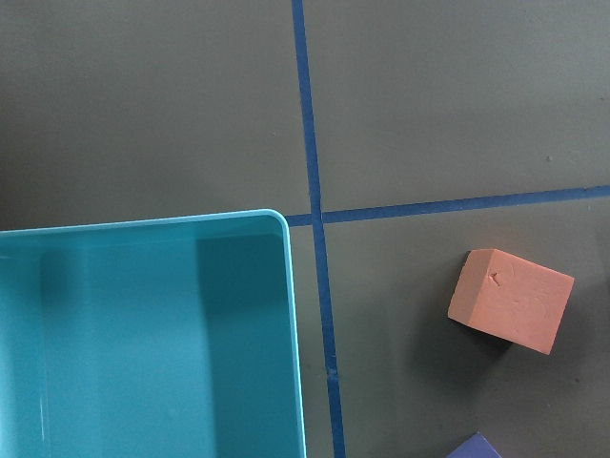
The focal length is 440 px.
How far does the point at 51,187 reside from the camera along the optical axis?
400 mm

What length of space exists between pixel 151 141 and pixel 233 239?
11.7 centimetres

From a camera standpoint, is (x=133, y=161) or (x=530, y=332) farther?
(x=133, y=161)

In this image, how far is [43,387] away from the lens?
0.388 m

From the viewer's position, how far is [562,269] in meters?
0.385

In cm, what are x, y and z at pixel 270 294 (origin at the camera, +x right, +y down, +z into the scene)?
(-3.1, 5.5, 38.9)

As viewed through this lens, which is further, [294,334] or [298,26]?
[298,26]

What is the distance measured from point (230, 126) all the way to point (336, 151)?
98 millimetres

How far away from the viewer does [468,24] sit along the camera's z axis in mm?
396

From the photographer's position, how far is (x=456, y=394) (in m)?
0.382

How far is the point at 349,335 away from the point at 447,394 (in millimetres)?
98

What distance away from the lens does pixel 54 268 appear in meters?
0.395

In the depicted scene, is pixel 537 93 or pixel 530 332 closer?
pixel 530 332

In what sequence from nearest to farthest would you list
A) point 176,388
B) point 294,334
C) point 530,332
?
point 294,334
point 530,332
point 176,388

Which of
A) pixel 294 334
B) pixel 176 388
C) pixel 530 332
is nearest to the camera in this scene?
pixel 294 334

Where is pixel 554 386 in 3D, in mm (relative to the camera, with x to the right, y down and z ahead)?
(214, 134, 380)

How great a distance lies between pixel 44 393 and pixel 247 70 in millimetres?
338

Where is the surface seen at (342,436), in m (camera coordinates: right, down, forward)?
(0.032, 0.177, 0.383)

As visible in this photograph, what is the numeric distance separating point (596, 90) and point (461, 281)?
8.22 inches

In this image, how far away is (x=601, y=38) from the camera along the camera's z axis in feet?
1.287

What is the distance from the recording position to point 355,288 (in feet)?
1.275

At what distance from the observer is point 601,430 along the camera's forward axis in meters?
0.378

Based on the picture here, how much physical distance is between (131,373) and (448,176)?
0.328 metres
